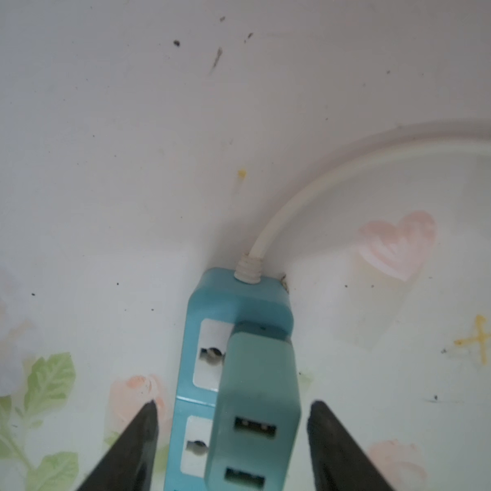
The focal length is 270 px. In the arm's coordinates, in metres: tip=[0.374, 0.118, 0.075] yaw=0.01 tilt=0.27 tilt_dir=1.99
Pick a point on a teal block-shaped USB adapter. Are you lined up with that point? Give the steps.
Teal block-shaped USB adapter: pixel (256, 408)
Where the gripper would land: (235, 413)
Offset right in the image ≈ 0.007 m
Offset up in the image ≈ 0.010 m
Image right, in the arm's axes = (cos(yaw), sin(yaw)) = (cos(0.01), sin(0.01)) = (1.000, 0.010)
Image up, in the arm's axes = (-sin(yaw), cos(yaw)) = (-0.010, 1.000)
Move = offset right × image right + offset up × image up = 0.007 × (1.000, 0.010) + 0.010 × (-0.010, 1.000) = (0.007, 0.010) m
Target = tip + move = (0.374, 0.118) + (0.007, 0.010) = (0.381, 0.128) m
Length of the move = √(0.007² + 0.010²) = 0.012 m
Lined up (within 0.02 m)? 0.012 < 0.02, so yes
